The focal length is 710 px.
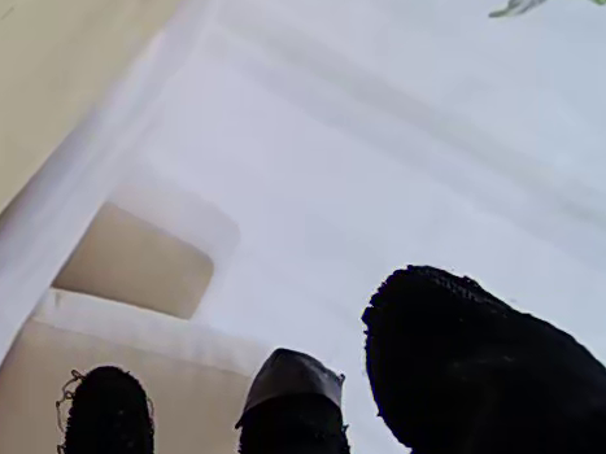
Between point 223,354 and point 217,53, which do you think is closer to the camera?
point 223,354

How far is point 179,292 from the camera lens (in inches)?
24.10

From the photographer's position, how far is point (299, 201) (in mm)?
693

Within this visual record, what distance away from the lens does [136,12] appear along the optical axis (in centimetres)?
55.7

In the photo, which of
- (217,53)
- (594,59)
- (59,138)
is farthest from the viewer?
(594,59)

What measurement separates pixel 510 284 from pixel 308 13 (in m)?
0.342

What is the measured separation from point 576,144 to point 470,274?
8.71 inches

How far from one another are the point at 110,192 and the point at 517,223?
393 mm

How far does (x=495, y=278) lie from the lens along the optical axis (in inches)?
28.85

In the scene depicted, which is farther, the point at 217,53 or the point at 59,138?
the point at 217,53

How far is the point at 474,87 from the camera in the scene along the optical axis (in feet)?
2.763

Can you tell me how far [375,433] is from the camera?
627 millimetres

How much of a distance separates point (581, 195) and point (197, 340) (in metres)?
0.434

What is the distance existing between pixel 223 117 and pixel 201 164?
60 millimetres

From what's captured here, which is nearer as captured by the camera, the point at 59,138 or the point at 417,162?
the point at 59,138

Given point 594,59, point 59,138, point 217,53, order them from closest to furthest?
point 59,138 < point 217,53 < point 594,59

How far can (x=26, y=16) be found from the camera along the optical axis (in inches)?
13.09

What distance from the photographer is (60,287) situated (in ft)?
1.903

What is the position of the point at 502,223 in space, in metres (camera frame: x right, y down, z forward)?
(0.179, -0.003, 0.766)

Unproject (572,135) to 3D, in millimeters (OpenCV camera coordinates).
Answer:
(267, -96, 858)

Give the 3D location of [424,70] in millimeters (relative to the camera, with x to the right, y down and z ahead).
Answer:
(120, -167, 827)

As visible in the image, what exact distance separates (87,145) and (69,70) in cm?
16.2

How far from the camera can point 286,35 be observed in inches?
30.67
